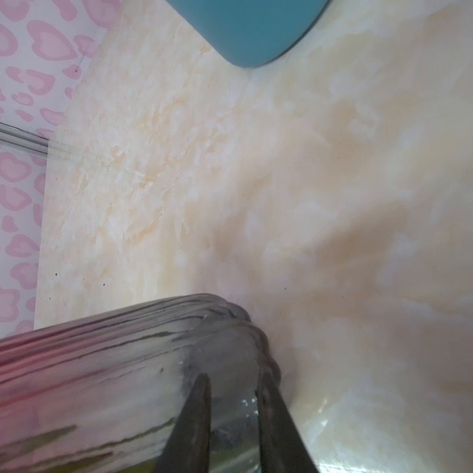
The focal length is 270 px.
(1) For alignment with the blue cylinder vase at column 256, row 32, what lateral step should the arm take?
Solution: Right 16 millimeters.
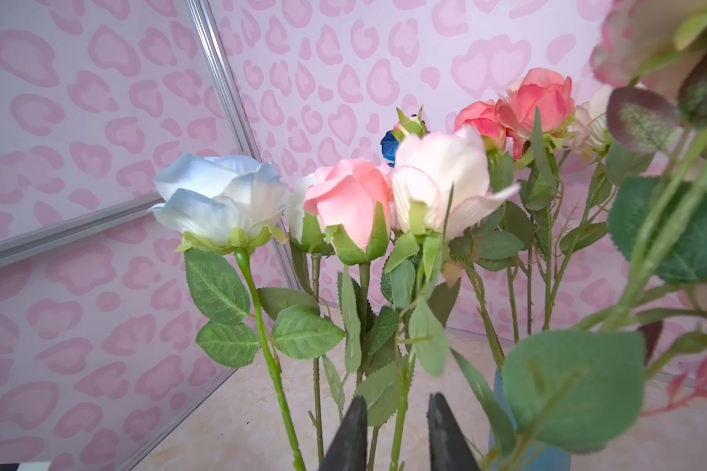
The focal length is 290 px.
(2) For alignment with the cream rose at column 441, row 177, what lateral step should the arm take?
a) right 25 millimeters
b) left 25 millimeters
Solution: a
